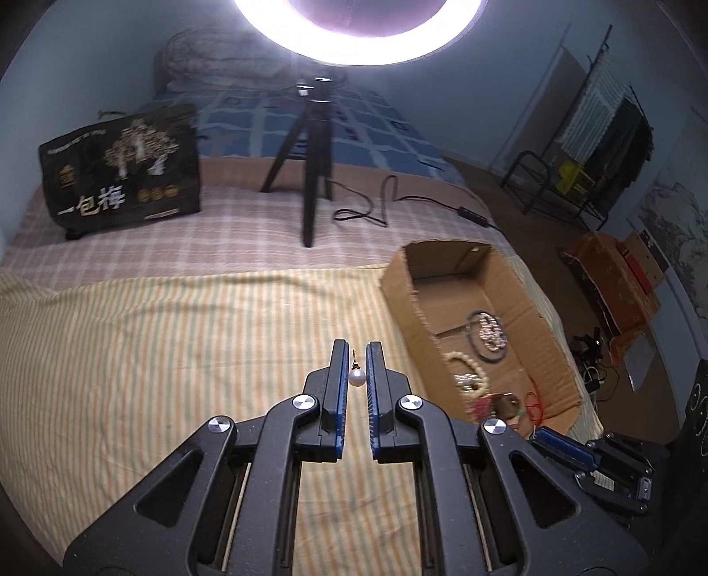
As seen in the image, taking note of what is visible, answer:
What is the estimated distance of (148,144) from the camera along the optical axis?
21.6 cm

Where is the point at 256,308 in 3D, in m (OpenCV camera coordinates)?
(-0.097, 0.028, 0.257)

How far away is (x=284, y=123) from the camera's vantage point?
612mm

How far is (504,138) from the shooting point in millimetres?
1667

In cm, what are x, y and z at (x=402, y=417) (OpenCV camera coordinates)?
(1.5, 4.3, 7.7)

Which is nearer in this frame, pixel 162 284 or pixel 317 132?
pixel 162 284

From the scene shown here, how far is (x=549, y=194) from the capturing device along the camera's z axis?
6.398ft

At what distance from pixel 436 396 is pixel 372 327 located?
9.8 centimetres

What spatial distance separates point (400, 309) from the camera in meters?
0.27

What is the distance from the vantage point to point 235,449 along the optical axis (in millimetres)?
64

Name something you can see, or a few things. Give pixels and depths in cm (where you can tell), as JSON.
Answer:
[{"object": "cardboard box", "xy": [400, 288], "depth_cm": 26.7}, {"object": "black printed bag", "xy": [121, 173]}, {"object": "pearl earring", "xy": [356, 378], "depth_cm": 11.6}, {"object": "tripod", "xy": [316, 169], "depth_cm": 30.0}, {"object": "floor", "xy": [542, 254], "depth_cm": 130.4}]

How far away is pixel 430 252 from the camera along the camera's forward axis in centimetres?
31.2

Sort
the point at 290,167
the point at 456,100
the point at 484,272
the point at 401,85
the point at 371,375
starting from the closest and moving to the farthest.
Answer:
the point at 371,375
the point at 484,272
the point at 290,167
the point at 401,85
the point at 456,100

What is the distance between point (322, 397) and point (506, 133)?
2.25 metres

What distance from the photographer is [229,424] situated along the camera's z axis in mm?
68

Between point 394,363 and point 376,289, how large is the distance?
93 millimetres

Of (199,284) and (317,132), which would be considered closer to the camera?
(199,284)

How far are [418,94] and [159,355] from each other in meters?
1.77
